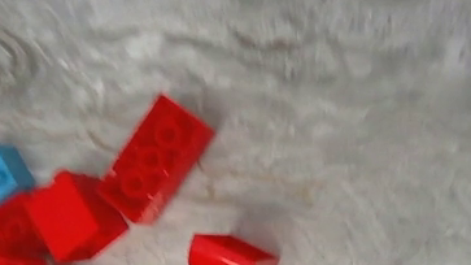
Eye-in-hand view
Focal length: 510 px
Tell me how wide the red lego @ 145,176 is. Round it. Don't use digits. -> Four centimetres.
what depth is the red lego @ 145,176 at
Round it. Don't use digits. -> Twenty-seven centimetres.
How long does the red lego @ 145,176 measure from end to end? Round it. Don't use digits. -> Six centimetres.
